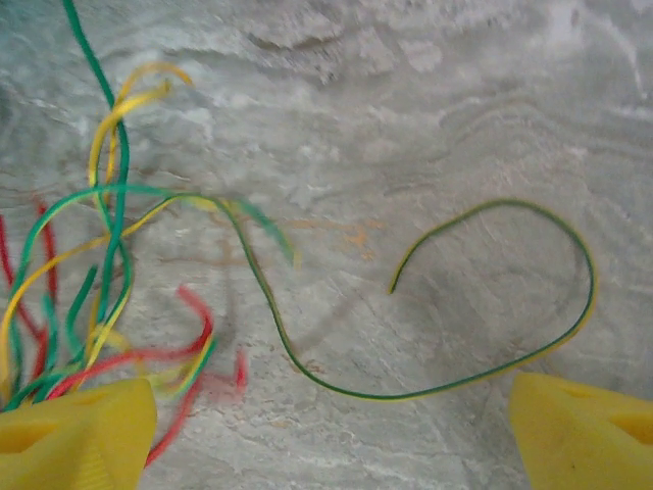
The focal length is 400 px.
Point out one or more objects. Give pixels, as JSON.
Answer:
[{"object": "single green-and-yellow wire", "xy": [513, 362]}]

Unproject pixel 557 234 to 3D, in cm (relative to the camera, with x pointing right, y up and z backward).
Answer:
(7.2, 0.4, -12.4)

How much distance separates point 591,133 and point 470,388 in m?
0.090

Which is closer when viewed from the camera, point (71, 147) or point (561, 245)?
point (561, 245)

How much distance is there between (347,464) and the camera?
131 mm

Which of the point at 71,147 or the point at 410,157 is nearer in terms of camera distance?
the point at 410,157

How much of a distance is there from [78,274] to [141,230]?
1.42 inches

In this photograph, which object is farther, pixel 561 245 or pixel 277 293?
pixel 277 293

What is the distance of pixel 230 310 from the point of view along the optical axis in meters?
0.150

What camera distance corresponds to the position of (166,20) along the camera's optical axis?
0.177m

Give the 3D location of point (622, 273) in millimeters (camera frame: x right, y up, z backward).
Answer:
(88, -8, -118)

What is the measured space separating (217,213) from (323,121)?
5.4cm

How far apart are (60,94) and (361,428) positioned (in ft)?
0.655

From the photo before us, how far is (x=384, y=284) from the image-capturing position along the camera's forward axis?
0.136m

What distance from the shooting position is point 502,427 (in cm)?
12.1

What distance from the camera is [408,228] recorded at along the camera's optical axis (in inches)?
5.38

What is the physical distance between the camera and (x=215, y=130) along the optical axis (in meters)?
0.162

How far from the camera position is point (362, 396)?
133mm
